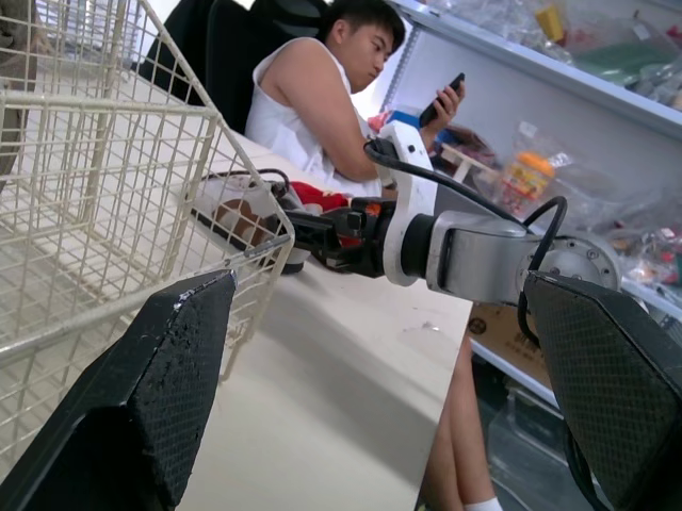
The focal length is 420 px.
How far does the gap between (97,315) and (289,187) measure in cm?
29.8

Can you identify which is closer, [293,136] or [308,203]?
[308,203]

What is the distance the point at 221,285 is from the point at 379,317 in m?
0.336

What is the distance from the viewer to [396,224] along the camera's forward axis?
30.9cm

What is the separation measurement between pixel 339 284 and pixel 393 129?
181mm

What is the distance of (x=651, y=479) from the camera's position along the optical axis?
0.200 feet

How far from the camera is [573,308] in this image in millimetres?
82

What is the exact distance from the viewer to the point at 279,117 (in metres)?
0.960

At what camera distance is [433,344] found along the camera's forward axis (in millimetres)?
416

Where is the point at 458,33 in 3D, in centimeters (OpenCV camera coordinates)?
(39.8, -74.3, 142.4)

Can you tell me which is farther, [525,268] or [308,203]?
[308,203]

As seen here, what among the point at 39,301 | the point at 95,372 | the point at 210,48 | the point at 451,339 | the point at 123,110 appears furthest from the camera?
the point at 210,48

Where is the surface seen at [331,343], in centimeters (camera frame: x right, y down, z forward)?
(-0.8, 7.5, 34.5)

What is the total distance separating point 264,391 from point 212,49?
85.3 cm

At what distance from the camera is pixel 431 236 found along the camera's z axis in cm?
30.5

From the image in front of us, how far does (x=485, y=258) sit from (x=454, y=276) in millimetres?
26

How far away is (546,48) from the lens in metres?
1.272

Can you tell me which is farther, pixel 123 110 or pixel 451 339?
pixel 451 339

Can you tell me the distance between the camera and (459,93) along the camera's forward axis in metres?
1.100

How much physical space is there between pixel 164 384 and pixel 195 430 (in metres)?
0.017

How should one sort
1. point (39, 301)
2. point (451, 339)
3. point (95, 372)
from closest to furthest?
point (95, 372) → point (39, 301) → point (451, 339)

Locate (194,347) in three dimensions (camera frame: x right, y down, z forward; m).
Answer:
(-0.026, 0.017, 0.074)

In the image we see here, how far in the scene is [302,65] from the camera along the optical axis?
95.8 centimetres
